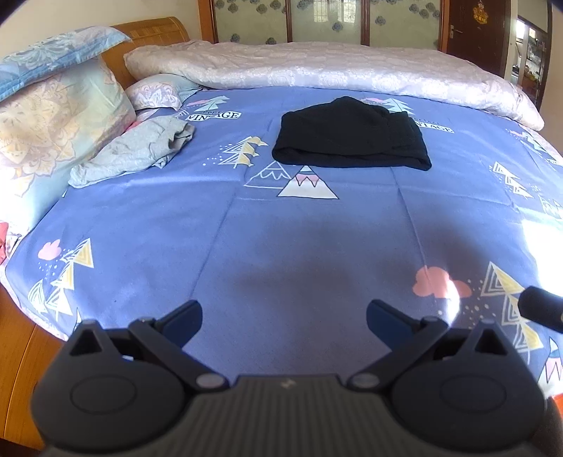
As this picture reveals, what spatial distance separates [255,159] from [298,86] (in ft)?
1.78

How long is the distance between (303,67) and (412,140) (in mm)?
614

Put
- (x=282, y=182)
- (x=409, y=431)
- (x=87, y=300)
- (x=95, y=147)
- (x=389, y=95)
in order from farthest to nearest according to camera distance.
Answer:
(x=389, y=95) → (x=95, y=147) → (x=282, y=182) → (x=87, y=300) → (x=409, y=431)

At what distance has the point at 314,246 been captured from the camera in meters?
0.30

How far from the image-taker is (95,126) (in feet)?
1.70

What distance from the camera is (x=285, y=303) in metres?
0.25

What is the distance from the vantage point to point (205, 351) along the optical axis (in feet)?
0.71

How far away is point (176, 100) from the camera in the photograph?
0.74 meters

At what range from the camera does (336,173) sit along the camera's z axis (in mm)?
412

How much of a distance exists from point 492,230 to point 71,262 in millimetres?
629

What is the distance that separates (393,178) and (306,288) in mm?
253

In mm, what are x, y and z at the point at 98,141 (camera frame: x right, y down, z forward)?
(-501, -267, 523)

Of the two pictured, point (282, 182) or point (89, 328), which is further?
point (282, 182)

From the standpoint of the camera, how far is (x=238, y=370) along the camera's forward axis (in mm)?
203

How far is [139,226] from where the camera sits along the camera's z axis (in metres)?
0.34

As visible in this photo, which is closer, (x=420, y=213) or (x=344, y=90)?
(x=420, y=213)

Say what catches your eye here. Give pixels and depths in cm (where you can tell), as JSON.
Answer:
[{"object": "dark door", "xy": [478, 25]}, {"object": "crumpled grey garment", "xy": [137, 149], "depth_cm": 44.7}, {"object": "pants", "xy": [349, 140], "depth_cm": 42.2}, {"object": "rolled pale quilt", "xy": [334, 66], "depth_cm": 80.1}, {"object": "wooden headboard", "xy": [154, 30]}, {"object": "blue sheet", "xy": [316, 246], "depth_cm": 30.3}]

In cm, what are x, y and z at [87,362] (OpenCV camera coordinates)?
(-5.9, 3.6, 5.5)
